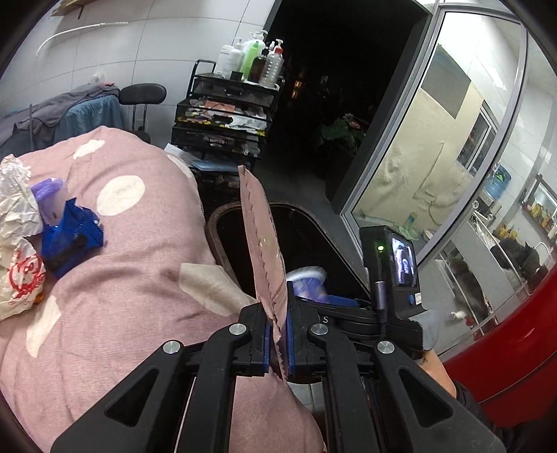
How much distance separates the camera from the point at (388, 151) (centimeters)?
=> about 137.6 centimeters
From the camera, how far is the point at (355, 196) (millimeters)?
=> about 1649 millimeters
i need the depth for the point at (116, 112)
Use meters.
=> about 0.786 meters
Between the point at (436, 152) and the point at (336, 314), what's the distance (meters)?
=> about 1.963 meters
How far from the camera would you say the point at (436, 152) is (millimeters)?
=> about 1394 millimeters
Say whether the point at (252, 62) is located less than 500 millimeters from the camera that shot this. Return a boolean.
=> false
